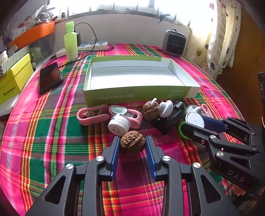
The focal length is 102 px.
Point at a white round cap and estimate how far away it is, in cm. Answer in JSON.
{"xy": [118, 123], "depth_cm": 12.1}
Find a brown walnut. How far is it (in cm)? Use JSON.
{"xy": [132, 144], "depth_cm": 10.5}
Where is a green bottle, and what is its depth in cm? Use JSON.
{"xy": [71, 41], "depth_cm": 23.9}
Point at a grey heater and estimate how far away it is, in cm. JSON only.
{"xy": [174, 42], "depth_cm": 37.1}
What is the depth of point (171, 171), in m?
0.062
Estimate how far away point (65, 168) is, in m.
0.060
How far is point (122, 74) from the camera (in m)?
0.239
